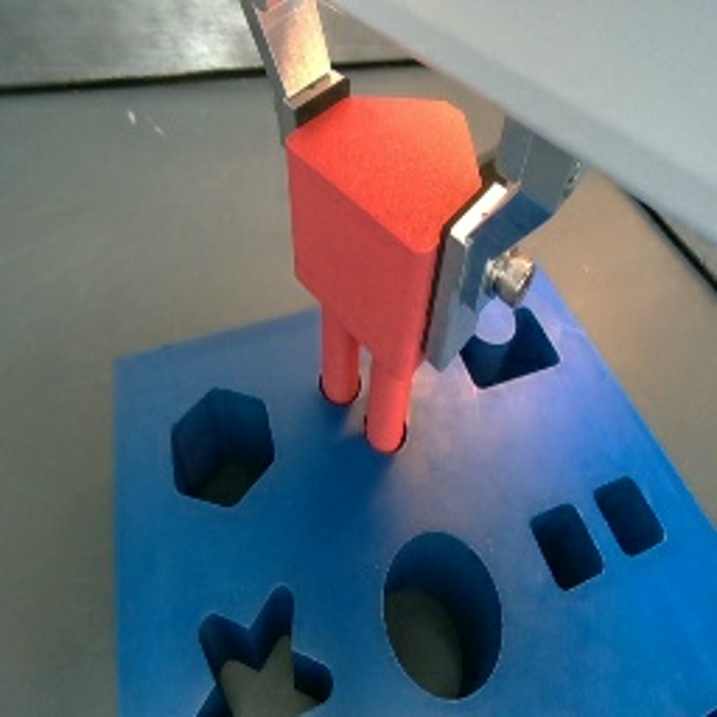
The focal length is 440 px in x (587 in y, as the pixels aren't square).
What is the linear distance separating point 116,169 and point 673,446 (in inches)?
16.20

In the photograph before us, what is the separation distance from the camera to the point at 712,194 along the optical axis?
58mm

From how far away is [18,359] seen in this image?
0.245 m

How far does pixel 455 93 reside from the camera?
0.453m

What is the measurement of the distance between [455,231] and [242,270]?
0.216 metres

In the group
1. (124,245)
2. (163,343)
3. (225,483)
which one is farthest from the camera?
(124,245)

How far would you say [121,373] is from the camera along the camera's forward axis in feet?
0.619

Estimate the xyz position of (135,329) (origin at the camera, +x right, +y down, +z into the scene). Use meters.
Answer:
(-0.129, -0.015, 0.264)

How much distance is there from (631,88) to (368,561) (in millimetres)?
134

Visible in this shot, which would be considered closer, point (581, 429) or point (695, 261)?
point (581, 429)

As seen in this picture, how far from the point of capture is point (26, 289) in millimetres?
270

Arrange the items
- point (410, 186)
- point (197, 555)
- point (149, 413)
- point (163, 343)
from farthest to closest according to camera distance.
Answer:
point (163, 343) > point (149, 413) > point (197, 555) > point (410, 186)

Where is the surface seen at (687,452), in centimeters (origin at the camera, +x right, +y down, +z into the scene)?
(20.2, 4.1, 26.0)

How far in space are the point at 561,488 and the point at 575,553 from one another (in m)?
0.021

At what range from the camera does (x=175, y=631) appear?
0.469 ft

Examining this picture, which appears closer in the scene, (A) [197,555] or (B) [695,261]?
(A) [197,555]

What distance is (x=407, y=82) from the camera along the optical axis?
1.482 feet

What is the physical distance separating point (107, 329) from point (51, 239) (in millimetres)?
80

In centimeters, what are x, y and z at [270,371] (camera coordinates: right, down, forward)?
(-3.6, 0.3, 19.7)

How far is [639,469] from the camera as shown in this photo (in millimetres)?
191

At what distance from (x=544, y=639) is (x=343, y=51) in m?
0.432

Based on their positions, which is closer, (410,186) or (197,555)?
(410,186)

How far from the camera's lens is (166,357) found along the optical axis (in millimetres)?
195
